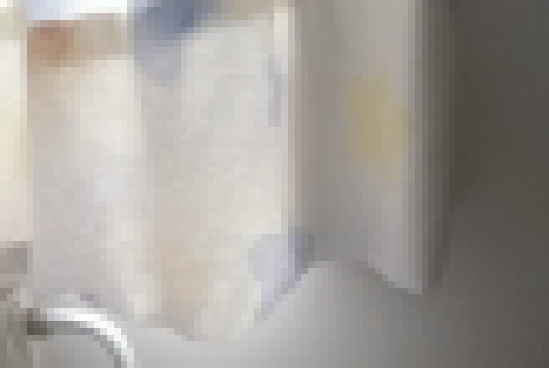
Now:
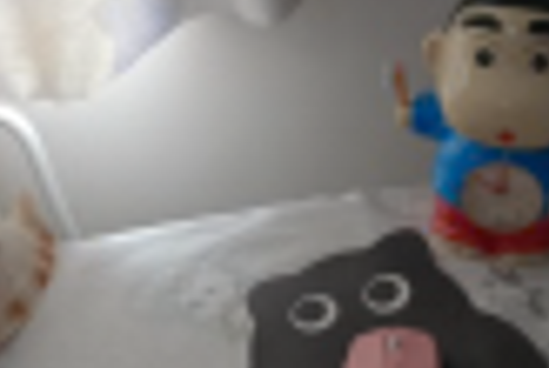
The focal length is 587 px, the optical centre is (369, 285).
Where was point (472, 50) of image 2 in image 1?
out of view
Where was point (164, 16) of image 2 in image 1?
[297, 261]
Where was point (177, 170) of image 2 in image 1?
out of view
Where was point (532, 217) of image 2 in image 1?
out of view
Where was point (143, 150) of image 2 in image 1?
out of view
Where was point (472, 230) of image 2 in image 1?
out of view
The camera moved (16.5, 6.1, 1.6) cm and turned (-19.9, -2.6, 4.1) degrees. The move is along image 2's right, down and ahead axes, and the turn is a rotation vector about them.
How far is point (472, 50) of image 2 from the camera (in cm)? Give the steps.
Match in image 1: out of view, so can't triangulate
Depth ≈ 34.6 cm
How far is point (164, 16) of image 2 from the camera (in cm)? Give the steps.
Match in image 1: (297, 261)
Lens distortion: too large to triangulate
Depth ≈ 55.0 cm
